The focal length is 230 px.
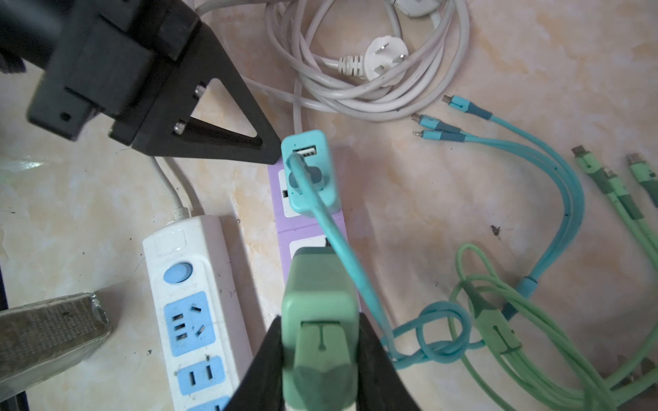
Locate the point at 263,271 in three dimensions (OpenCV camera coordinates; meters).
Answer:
(-0.047, 0.059, 0.192)

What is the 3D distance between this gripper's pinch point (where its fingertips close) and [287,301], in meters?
0.026

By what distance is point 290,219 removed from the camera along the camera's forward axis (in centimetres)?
16.5

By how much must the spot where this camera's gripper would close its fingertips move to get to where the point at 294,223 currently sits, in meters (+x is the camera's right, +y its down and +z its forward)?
(-0.017, -0.032, 0.070)

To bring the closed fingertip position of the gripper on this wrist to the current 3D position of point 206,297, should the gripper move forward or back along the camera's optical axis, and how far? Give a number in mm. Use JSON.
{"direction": "forward", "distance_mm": 71}

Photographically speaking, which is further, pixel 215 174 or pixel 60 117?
pixel 215 174

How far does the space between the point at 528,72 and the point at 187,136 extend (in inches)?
10.40

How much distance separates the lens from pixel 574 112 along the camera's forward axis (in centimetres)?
18.3

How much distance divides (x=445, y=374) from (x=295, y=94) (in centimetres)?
23.6

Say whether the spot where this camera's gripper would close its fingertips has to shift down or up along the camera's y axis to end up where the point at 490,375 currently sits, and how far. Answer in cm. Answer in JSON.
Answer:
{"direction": "down", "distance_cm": 7.0}

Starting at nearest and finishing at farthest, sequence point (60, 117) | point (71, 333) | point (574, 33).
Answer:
point (60, 117) → point (71, 333) → point (574, 33)

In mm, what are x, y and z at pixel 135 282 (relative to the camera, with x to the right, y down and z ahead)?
(-162, 72, 203)

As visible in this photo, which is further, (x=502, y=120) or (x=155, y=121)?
(x=502, y=120)

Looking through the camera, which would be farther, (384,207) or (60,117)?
(384,207)

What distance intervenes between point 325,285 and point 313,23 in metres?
0.220

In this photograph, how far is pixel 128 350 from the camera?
19.5 cm

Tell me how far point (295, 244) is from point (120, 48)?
127 mm

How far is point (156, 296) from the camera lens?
0.169 meters

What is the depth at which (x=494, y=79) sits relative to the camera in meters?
0.194

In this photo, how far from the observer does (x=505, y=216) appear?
0.178 meters

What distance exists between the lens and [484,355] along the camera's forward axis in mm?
166

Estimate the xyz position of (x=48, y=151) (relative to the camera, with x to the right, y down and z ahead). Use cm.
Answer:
(-27.5, -4.1, 23.3)

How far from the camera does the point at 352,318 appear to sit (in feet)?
0.251

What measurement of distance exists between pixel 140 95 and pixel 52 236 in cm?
22.0

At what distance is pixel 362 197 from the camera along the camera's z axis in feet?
0.629

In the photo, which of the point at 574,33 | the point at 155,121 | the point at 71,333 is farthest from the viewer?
the point at 574,33

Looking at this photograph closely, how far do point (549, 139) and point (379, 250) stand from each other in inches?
6.23
